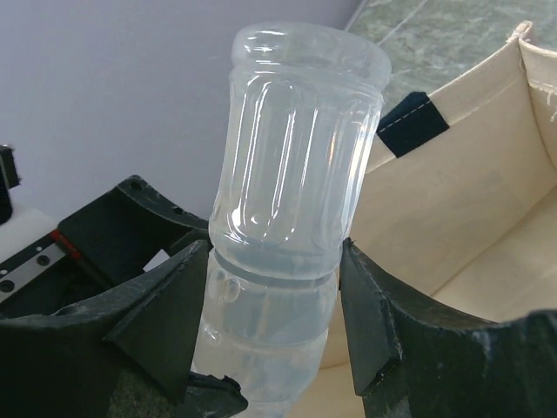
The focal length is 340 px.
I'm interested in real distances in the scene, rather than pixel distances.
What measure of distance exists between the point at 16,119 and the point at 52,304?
39.4cm

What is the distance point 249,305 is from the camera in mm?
136

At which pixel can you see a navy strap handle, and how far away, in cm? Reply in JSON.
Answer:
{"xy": [412, 121], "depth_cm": 21.0}

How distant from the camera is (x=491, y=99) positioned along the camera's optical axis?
198 millimetres

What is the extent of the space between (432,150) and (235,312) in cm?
17.1

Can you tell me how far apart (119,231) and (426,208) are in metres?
0.237

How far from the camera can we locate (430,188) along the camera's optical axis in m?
0.268

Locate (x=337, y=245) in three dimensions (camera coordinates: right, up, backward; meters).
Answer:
(0.021, -0.016, -0.141)

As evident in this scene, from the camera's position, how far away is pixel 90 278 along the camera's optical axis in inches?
7.57

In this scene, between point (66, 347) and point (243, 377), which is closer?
point (66, 347)

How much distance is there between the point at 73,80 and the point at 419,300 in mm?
530

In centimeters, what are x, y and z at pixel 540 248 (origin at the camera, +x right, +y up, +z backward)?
(26.4, -4.3, -35.0)

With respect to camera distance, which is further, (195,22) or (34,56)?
(195,22)

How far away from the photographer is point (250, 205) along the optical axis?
13.3 centimetres

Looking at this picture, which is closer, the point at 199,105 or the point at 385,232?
the point at 385,232

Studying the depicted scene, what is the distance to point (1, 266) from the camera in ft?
0.535

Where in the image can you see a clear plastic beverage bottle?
(296,165)

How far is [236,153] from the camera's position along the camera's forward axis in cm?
13.3

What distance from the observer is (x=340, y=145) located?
12.9cm
